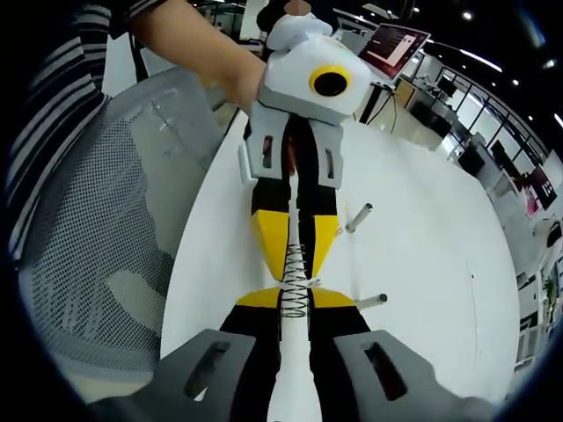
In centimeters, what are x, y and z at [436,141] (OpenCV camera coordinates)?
(332.0, -153.5, 298.4)

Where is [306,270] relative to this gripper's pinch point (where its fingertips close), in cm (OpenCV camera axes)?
(0.9, -1.9, 0.2)

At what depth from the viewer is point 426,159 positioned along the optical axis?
49.1 centimetres

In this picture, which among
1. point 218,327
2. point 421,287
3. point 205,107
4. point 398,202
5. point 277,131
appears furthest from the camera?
point 398,202

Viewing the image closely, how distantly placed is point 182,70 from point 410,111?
501.8 centimetres

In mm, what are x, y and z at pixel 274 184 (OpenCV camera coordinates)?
(-9, -17, 122)

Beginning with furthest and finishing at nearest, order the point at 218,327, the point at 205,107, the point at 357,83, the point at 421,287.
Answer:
1. the point at 205,107
2. the point at 421,287
3. the point at 218,327
4. the point at 357,83

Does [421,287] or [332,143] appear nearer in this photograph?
[332,143]

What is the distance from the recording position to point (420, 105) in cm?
312.5

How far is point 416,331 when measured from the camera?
0.180 m

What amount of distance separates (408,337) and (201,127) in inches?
18.68

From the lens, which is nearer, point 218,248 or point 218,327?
point 218,327

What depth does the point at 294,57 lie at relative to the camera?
0.083 m

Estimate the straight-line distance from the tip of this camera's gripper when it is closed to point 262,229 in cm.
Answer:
5.4

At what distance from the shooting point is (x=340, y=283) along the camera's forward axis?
21.6 cm

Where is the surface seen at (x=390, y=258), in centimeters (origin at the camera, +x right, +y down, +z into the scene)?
(15.6, 7.6, 24.9)

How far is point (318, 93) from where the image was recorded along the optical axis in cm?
10.7

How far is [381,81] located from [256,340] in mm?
626

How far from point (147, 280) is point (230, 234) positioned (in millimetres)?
130

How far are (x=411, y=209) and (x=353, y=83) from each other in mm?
322

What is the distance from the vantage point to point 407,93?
318.8 centimetres

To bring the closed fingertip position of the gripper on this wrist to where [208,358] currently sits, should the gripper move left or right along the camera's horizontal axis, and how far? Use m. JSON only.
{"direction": "left", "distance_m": 0.031}

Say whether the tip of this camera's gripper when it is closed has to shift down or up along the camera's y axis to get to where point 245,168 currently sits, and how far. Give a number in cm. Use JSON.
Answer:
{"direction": "up", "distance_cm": 8.9}

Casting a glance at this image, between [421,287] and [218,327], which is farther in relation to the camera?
[421,287]

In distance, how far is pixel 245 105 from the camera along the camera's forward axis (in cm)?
15.6

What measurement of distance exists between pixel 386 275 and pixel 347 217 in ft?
0.357

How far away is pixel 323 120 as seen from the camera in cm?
14.1
